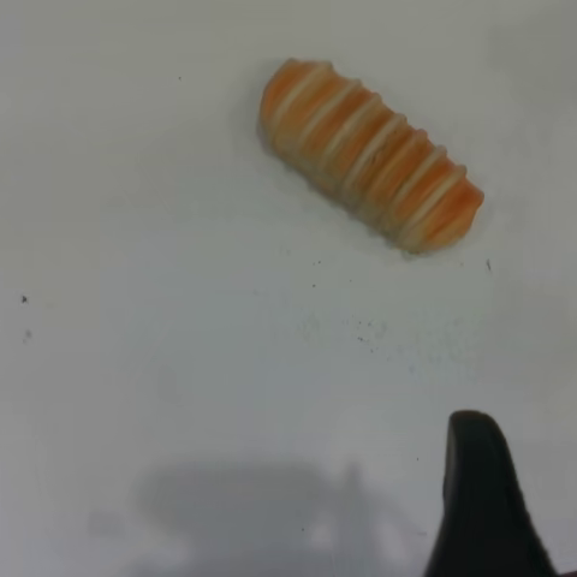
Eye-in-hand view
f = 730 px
The roll at [369, 155] — how long is it, in mm?
Roughly 144 millimeters at its longest.

Could you tell me the width of the roll at [369, 155], in mm?
roughly 63 millimeters

Depth estimate for the roll at [369, 155], please. (Unit: mm)
I'd estimate 412 millimeters.

